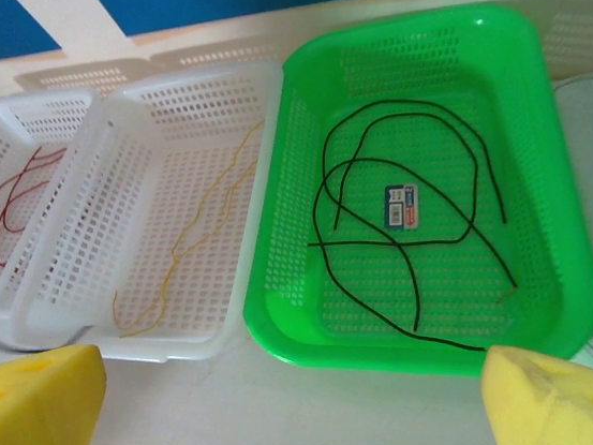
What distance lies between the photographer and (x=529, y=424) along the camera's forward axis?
79 mm

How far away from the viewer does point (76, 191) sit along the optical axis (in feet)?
1.649

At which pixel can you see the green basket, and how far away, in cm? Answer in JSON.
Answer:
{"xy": [450, 67], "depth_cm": 48.8}

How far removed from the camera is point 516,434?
8.3cm

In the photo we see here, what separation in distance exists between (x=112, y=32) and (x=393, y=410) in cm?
58.5

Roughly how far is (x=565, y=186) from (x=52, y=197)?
524 millimetres

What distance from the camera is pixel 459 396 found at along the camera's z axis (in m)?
0.364

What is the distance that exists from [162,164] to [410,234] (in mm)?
368

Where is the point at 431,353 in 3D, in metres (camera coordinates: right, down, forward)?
(0.095, 0.092, 0.300)

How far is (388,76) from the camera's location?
1.682ft

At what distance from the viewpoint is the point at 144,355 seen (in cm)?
35.4

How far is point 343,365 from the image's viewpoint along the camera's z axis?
1.021ft

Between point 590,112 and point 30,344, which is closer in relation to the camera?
point 590,112

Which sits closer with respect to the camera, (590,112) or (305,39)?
(590,112)

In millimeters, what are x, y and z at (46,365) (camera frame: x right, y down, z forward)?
(-48, 27, 80)

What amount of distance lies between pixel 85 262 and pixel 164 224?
0.106m

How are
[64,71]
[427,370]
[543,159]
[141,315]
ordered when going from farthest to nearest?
1. [64,71]
2. [141,315]
3. [543,159]
4. [427,370]

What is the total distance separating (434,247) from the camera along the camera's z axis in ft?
1.401
